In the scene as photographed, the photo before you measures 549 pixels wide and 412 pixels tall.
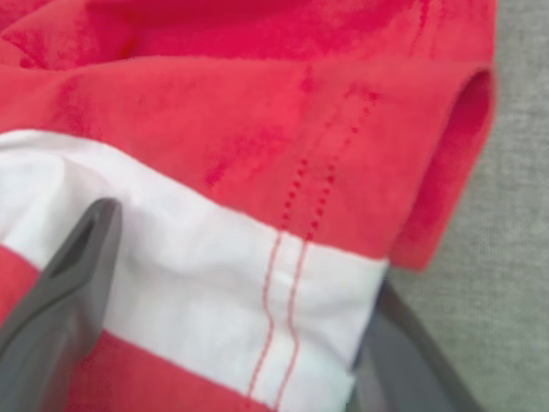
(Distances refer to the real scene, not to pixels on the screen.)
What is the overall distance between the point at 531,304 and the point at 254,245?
5.6 cm

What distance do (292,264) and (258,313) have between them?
0.042ft

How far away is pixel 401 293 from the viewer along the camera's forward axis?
10.4cm

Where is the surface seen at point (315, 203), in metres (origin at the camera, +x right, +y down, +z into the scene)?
(0.007, -0.001, 0.086)

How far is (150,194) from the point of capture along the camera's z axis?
0.099m

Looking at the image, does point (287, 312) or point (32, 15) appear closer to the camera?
point (287, 312)

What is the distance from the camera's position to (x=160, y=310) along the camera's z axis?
0.317ft

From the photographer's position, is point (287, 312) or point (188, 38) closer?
point (287, 312)

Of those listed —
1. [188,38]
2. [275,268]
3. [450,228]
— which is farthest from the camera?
[188,38]

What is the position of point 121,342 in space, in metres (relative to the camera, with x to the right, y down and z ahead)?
(-0.032, 0.029, 0.097)

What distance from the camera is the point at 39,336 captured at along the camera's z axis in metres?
0.069

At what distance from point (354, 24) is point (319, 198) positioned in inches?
2.21

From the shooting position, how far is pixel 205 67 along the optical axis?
103 millimetres

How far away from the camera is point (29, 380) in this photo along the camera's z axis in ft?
0.208

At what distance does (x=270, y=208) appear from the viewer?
0.289ft

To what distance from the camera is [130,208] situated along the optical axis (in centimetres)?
10.0

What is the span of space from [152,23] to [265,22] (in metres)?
0.032

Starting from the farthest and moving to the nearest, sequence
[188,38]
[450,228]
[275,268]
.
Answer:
[188,38], [450,228], [275,268]

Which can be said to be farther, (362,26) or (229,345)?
(362,26)

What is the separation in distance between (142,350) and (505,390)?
0.070 metres

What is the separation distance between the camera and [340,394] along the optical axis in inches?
3.43

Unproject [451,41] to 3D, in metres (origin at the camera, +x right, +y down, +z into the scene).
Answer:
(0.040, -0.038, 0.112)

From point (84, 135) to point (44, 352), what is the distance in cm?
5.6
